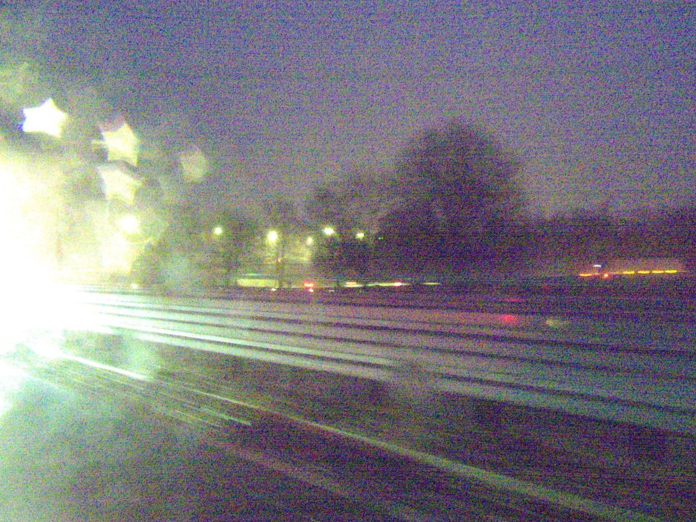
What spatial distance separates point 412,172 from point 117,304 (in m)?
28.5

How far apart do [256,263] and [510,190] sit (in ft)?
94.9

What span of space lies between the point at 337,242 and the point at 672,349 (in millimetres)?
33152

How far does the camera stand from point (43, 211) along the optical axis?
1759 inches

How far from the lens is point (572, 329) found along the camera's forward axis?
3.04 metres

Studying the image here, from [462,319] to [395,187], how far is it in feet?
103

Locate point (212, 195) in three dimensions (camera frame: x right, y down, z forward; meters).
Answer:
(-8.80, -4.15, 30.13)

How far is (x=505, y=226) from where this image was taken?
3092 centimetres

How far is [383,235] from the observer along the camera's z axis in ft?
112

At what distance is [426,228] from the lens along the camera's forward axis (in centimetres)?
3610

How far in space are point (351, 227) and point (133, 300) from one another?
97.5 ft

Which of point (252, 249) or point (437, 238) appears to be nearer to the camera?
point (437, 238)

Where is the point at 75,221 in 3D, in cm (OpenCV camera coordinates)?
(-2753, -390, 4670)

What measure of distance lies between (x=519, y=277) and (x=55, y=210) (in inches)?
1824

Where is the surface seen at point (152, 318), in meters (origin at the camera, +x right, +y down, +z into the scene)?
(-2.64, 0.75, 6.26)

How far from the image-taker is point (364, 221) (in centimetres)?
3791

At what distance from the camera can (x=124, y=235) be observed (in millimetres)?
61039

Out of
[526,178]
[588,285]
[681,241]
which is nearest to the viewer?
[588,285]

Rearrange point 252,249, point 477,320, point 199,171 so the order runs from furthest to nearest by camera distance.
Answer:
1. point 252,249
2. point 199,171
3. point 477,320

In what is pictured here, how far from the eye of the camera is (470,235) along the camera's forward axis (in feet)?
114

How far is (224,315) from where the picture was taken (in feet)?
17.4

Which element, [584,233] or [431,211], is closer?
[431,211]
